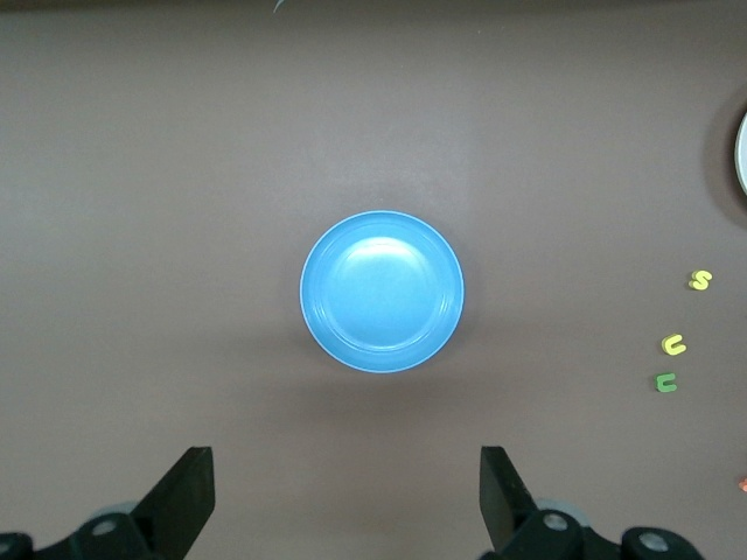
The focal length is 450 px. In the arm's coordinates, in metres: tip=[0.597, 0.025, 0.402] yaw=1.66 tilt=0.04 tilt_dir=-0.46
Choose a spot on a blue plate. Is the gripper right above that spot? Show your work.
Blue plate: at (382, 293)
Where the gripper would land: (375, 296)
Offset right in the picture: about 0.008 m
Offset up in the picture: about 0.003 m
Picture right, in the arm's axes = (cos(yaw), sin(yaw)) = (cos(1.66), sin(1.66)) = (-0.089, 0.996)
Picture up, in the arm's axes = (-sin(yaw), cos(yaw)) = (-0.996, -0.089)
Move = offset right * picture right + offset up * picture up = 0.008 * (-0.089, 0.996) + 0.003 * (-0.996, -0.089) = (-0.004, 0.008) m
Target = tip + move = (0.597, 0.025) + (-0.004, 0.008) = (0.593, 0.033) m
Distance to move = sqrt((-0.004)^2 + 0.008^2) = 0.009 m
Lined up (within 0.02 m)? 0.009 < 0.02, so yes
